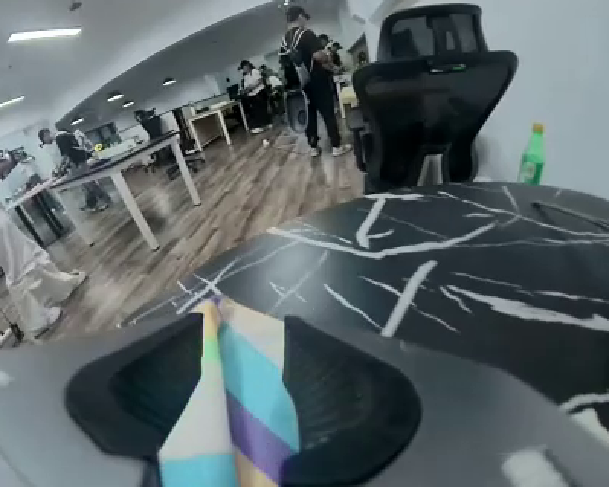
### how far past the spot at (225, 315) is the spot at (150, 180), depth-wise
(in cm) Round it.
298

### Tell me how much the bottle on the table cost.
I can't tell the bottle's price from a photo.

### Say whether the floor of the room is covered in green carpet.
No, it isn't.

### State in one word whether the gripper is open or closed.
Closed

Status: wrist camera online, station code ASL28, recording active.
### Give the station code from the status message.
ASL28

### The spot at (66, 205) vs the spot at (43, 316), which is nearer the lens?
spot at (43, 316)

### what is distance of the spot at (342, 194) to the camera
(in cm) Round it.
178

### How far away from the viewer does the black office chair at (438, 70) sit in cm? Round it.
50

